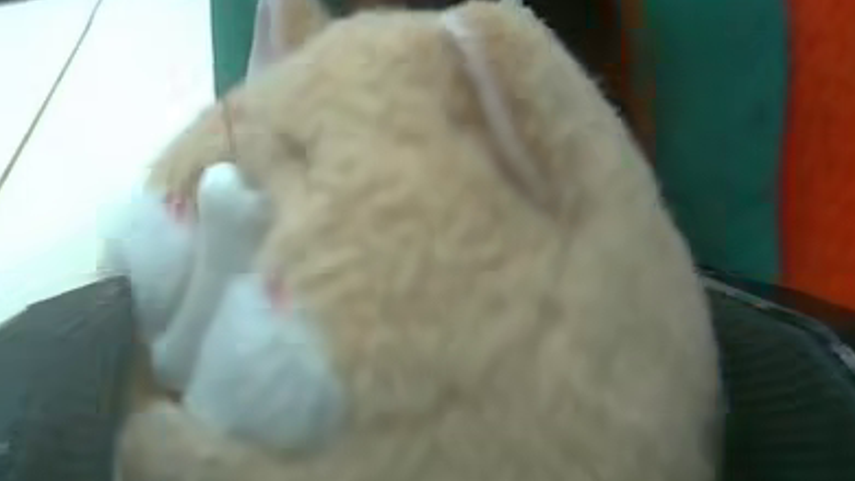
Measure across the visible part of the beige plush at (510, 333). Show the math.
True span ≈ 5.4 cm
Opposite edges: (147, 341), (711, 330)
Apparent span = √((711 - 147)² + (341 - 330)²) = 564 px
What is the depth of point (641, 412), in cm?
7.4
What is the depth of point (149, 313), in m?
0.088
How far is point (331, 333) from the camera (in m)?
0.073
